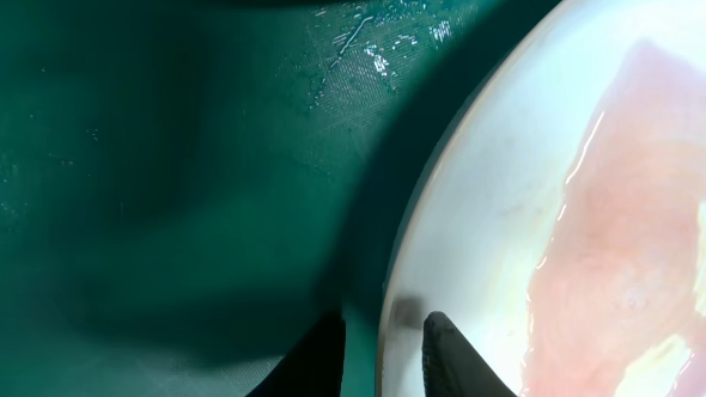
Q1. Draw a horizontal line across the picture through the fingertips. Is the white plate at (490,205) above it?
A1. Yes.

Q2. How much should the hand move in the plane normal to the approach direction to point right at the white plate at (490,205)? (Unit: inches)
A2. Aligning the claw with the white plate at (490,205) in the gripper's own frame takes 1.1 inches to the right and 1.1 inches up.

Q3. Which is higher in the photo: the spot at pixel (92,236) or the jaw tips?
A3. In the photo, the spot at pixel (92,236) appears higher than the jaw tips.

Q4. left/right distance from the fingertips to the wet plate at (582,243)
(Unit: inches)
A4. Roughly 2.2 inches to the right for the wet plate at (582,243).

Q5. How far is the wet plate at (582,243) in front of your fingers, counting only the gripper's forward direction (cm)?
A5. 2.1 centimeters in the pointing direction.

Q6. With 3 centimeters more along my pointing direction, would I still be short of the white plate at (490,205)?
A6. no

